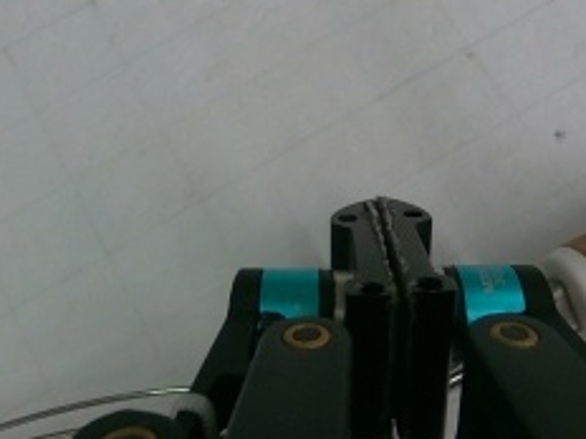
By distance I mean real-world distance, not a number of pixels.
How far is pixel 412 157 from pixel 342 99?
0.068ft

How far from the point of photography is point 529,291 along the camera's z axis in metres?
0.077

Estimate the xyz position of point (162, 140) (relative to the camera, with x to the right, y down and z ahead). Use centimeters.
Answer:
(-2.9, -1.8, 12.5)

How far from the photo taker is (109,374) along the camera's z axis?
114 mm

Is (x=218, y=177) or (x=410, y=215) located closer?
(x=410, y=215)

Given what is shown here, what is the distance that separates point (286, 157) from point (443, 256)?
0.130ft

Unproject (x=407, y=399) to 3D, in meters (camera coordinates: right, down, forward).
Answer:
(0.016, 0.025, 0.075)

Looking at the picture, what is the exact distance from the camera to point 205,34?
0.130 m

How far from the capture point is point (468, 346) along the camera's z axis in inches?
2.68

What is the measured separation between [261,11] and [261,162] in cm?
3.7

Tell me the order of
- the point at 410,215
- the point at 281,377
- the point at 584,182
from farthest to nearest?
the point at 584,182 → the point at 410,215 → the point at 281,377

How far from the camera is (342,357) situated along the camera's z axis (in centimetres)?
6.5

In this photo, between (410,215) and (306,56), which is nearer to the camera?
(410,215)

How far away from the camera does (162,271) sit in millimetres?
118

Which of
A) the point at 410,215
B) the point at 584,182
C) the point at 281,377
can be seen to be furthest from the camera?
the point at 584,182

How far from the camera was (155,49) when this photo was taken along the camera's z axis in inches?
5.12

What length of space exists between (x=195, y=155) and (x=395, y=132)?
0.145 ft

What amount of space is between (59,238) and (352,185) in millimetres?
65

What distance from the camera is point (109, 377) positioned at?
11.4 centimetres

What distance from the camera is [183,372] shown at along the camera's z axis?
4.43 inches

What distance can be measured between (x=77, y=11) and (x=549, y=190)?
0.117m

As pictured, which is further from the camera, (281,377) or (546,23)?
(546,23)

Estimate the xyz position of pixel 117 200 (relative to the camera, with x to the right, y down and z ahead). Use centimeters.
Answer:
(-3.8, -0.4, 12.2)
